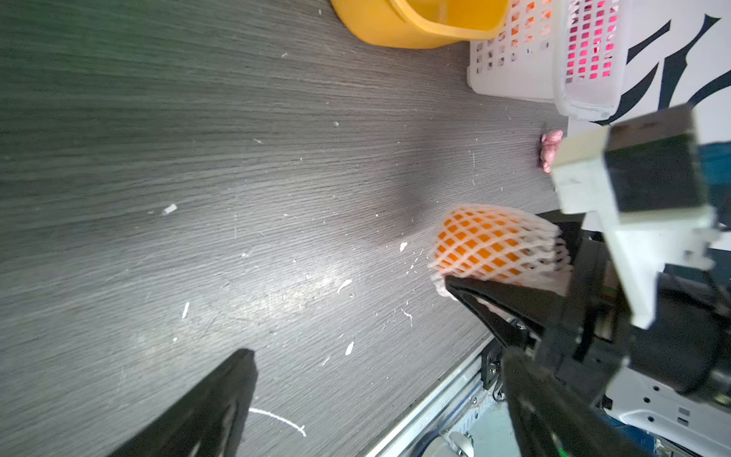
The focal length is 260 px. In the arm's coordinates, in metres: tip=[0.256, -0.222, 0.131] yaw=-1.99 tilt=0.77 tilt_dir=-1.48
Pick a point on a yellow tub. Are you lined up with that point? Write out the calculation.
Yellow tub: at (417, 24)
Spot straight below the gripper: (269, 281)
Offset right in the image ≈ 0.071 m
Offset up in the image ≈ 0.151 m
Image right, in the arm's axes = (cos(yaw), sin(yaw)) = (cos(-1.99), sin(-1.99)) = (-0.407, -0.913)
Image up, in the arm's axes = (-sin(yaw), cos(yaw)) = (0.913, -0.407)
Move = offset right × image right + offset up × image up = 0.071 × (-0.407, -0.913) + 0.151 × (0.913, -0.407) = (0.109, -0.126) m
Target = tip + move = (0.256, -0.222) + (0.109, -0.126) = (0.365, -0.348) m
Length of the move = √(0.109² + (-0.126)²) = 0.167 m
Lined up (within 0.02 m)? 0.167 ≥ 0.02, so no
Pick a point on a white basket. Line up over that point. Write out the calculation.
White basket: at (557, 53)
Spot straight below the gripper: (269, 281)
Offset right in the image ≈ 0.190 m
Offset up in the image ≈ 0.157 m
Image right, in the arm's axes = (cos(yaw), sin(yaw)) = (cos(-1.99), sin(-1.99)) = (-0.407, -0.913)
Image up, in the arm's axes = (-sin(yaw), cos(yaw)) = (0.913, -0.407)
Move = offset right × image right + offset up × image up = 0.190 × (-0.407, -0.913) + 0.157 × (0.913, -0.407) = (0.066, -0.237) m
Target = tip + move = (0.256, -0.222) + (0.066, -0.237) = (0.322, -0.459) m
Length of the move = √(0.066² + (-0.237)²) = 0.246 m
Lined up before moving (within 0.02 m)? 0.246 ≥ 0.02, so no
